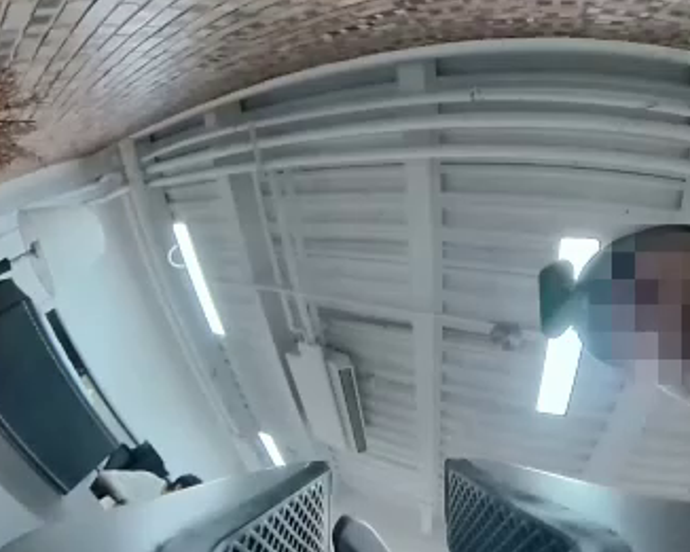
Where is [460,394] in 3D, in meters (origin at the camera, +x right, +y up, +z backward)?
(0.962, -1.004, -2.471)

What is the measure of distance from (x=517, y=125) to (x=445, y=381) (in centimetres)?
201.2

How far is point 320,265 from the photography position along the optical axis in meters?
2.640

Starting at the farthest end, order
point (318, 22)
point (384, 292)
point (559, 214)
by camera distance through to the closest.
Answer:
point (384, 292) > point (559, 214) > point (318, 22)

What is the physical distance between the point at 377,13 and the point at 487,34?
1.671ft

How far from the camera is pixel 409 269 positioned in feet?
7.319

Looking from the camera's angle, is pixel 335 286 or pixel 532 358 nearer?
pixel 532 358

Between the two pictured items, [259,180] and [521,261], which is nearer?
[521,261]

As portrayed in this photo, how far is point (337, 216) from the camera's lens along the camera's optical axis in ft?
7.748

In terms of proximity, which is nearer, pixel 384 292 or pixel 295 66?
pixel 295 66

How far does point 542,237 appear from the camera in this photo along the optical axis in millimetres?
1703

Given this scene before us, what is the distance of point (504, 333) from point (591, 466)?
168.1 cm

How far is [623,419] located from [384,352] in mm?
2056

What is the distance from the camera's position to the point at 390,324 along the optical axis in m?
2.524

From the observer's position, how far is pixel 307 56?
122.9 cm

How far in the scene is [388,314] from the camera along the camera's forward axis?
96.10 inches

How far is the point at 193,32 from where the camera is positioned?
2.470 ft

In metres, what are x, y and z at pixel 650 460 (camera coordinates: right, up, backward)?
(2.567, -1.566, -1.744)

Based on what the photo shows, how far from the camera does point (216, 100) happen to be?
1.853 meters

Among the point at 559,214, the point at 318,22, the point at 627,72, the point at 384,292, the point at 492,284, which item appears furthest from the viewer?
the point at 384,292

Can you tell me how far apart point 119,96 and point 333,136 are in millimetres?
1053

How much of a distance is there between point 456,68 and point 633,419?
2.777 meters

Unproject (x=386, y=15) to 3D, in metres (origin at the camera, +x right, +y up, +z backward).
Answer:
(0.106, 0.803, -0.829)
